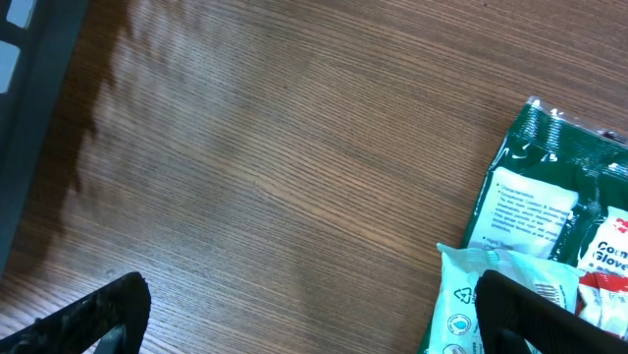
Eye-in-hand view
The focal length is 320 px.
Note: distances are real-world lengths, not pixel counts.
Straight-line distance, point (516,169) to point (63,279): 12.5 inches.
Straight-line distance, point (63,294) to point (304,249): 6.9 inches.
Straight-line distance, point (235,287) to point (492,252): 6.6 inches.
The z-distance from the camera to point (235,287) is 8.6 inches.
Point (63,294) has a depth from the camera of 8.8 inches.
Looking through the camera, point (492,252) is about 7.7 inches away.
